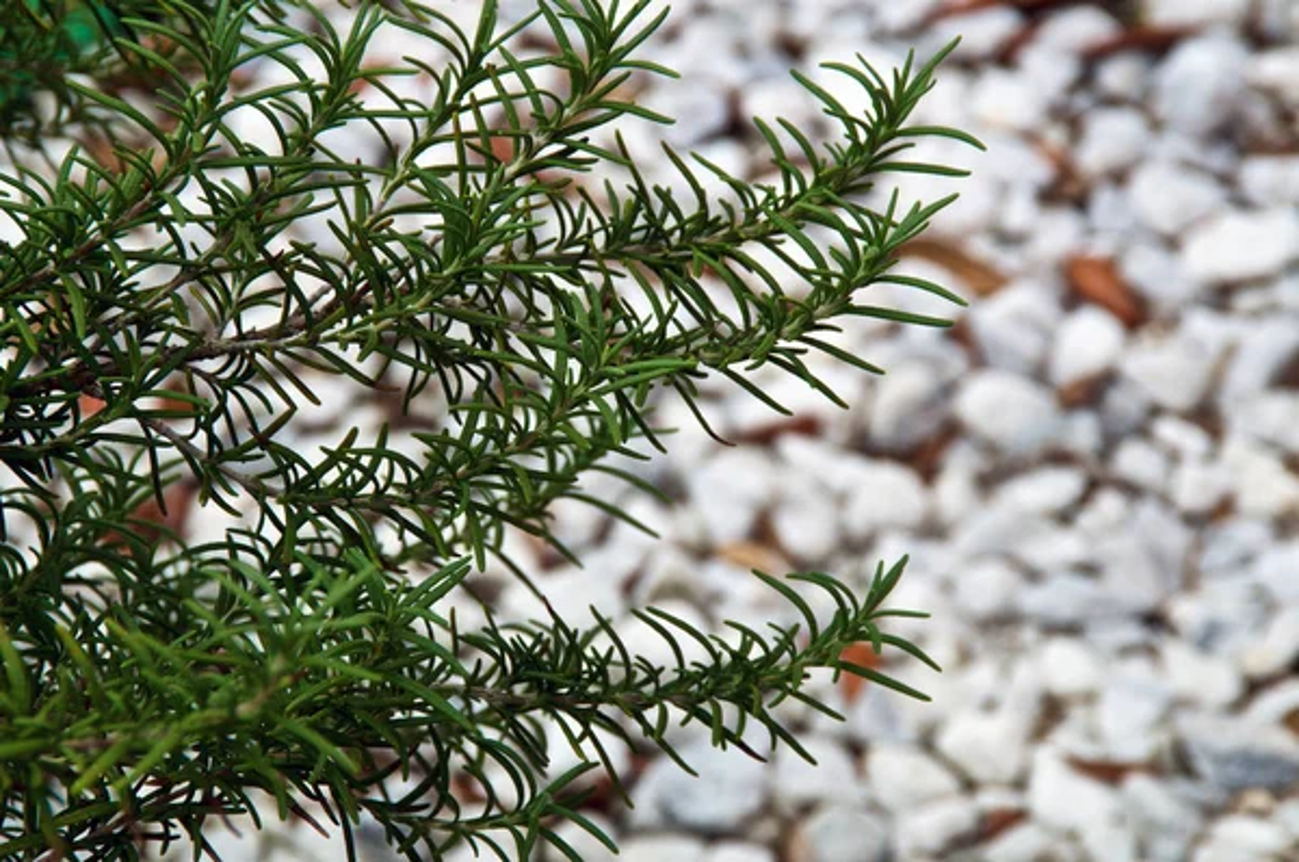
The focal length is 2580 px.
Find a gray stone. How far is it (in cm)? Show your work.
Location: (1007, 410)
Edge pixels: (960, 390), (1055, 429)
Apparent span = sqrt((1055 - 960)**2 + (429 - 390)**2) = 103 px
Physical span ~ 3.6 cm
Depth = focal length * physical span / apparent span = 2580 * 3.6 / 103 = 90.2 cm
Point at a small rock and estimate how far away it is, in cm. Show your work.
Location: (1068, 601)
Edge pixels: (1020, 601), (1120, 601)
Apparent span = 1120 - 1020 = 100 px
Physical span ~ 3.3 cm
Depth = focal length * physical span / apparent span = 2580 * 3.3 / 100 = 85.1 cm
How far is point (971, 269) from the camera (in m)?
0.949
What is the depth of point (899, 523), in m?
0.880
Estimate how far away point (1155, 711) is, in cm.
81.8
